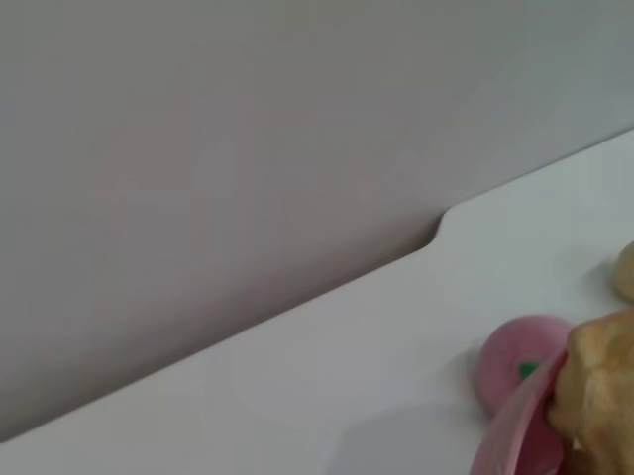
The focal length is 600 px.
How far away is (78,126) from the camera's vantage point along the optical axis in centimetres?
23.9

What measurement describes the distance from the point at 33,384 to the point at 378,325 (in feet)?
0.641

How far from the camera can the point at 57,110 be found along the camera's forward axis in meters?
0.230

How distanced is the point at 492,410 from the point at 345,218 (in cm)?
14.8

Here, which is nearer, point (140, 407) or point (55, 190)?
point (55, 190)

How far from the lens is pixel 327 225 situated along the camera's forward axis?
15.37 inches

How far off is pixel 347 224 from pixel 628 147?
1.198 ft

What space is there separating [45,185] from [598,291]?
36.5cm

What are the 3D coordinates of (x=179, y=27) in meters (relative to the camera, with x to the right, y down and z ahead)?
(-0.052, -0.085, 0.241)

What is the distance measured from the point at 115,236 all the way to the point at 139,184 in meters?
0.029

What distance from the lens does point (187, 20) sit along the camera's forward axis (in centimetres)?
24.1

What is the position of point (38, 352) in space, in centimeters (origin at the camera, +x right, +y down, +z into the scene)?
(-13.3, 5.5, 29.9)

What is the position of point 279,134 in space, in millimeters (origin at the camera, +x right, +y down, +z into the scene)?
(-16, -55, 313)

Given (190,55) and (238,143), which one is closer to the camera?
(190,55)

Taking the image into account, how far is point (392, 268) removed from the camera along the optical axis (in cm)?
41.8

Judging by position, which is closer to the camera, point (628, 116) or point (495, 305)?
point (495, 305)

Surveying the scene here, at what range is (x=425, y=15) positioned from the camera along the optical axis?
32.8 cm

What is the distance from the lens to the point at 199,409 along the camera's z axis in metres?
0.311

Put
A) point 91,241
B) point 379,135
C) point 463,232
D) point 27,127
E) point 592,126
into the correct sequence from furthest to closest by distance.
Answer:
point 592,126 → point 463,232 → point 379,135 → point 91,241 → point 27,127

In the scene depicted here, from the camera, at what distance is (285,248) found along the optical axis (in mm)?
378

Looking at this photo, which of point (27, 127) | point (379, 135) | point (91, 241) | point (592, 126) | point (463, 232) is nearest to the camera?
point (27, 127)

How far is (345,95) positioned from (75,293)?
17.1 centimetres

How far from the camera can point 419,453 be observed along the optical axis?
30.8cm
